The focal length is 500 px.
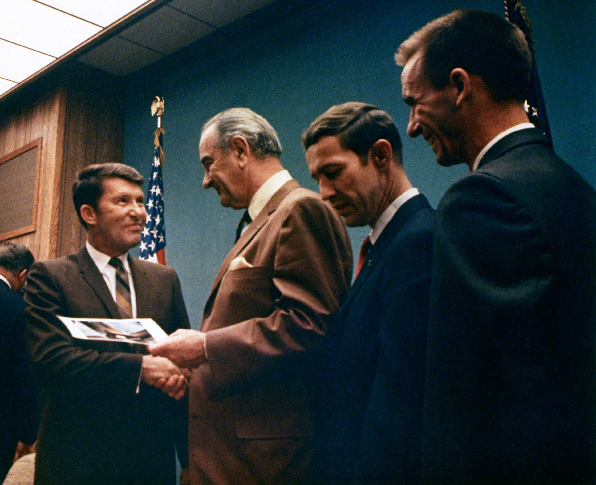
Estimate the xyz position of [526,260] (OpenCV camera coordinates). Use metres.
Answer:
(0.32, 0.02, 0.69)

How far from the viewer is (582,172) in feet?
7.13

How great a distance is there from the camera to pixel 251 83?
3816mm

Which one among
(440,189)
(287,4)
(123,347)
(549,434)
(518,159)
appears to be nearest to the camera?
(549,434)

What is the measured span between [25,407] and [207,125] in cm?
195

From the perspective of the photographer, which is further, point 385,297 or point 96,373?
point 96,373

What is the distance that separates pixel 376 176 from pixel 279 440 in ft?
2.33

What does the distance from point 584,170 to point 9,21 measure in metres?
4.11

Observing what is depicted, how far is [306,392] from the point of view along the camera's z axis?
4.23 ft

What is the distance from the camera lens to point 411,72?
3.35 ft

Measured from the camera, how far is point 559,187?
29.5 inches

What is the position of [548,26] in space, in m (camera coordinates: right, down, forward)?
(1.19, -1.02, 2.38)

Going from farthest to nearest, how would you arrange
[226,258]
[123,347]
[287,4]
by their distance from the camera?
[287,4] → [123,347] → [226,258]

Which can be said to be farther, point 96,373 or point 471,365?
point 96,373

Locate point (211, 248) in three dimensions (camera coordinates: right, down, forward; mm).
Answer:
(-673, 44, 3895)

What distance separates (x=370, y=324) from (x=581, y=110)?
174 centimetres

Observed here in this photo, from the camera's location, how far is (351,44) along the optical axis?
3225mm

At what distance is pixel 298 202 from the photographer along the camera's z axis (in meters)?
1.34

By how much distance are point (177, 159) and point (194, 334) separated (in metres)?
3.19

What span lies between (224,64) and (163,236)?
151cm

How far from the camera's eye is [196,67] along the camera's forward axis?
423 centimetres

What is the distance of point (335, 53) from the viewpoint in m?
3.30
